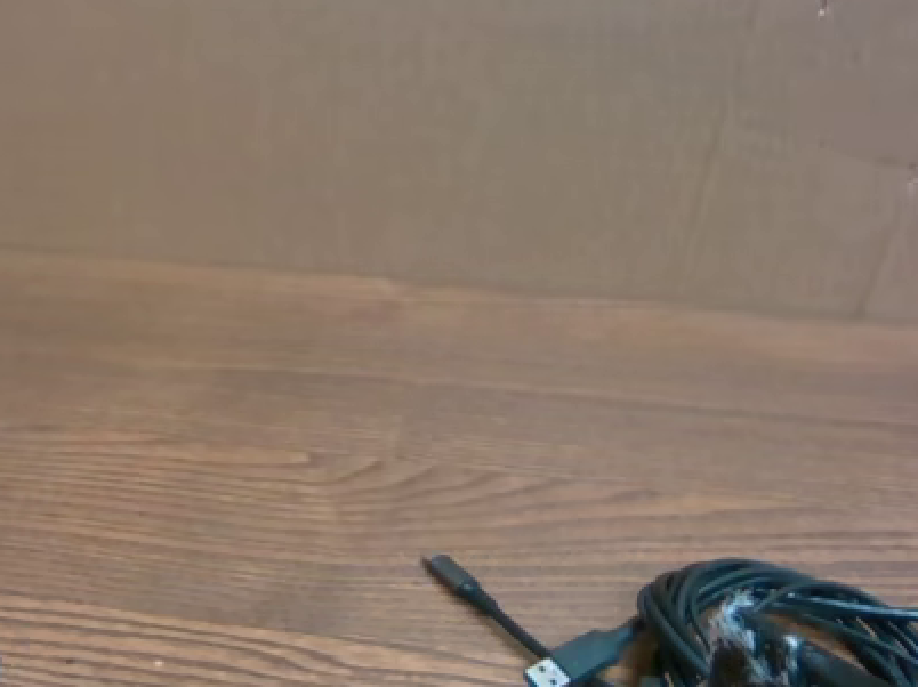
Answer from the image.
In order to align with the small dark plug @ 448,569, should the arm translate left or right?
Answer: right
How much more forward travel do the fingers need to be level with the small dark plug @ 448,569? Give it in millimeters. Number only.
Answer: 189
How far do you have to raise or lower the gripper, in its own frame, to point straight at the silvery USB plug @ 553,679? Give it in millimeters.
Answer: down by 147
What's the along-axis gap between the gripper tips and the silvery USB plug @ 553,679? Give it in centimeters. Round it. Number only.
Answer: 13
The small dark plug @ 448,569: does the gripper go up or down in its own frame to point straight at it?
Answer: down
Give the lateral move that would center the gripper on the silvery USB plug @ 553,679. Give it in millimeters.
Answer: right by 72
